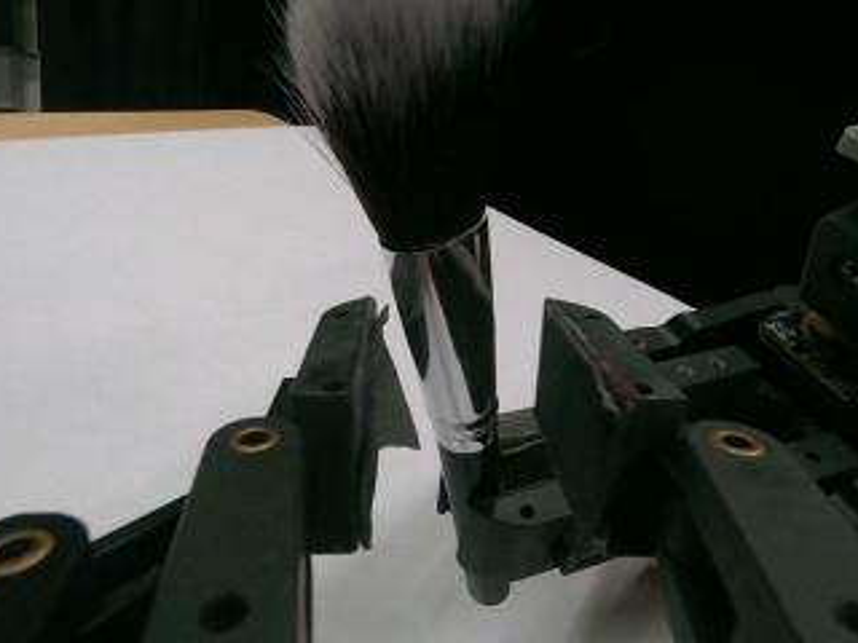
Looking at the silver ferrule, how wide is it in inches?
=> 0.5 inches
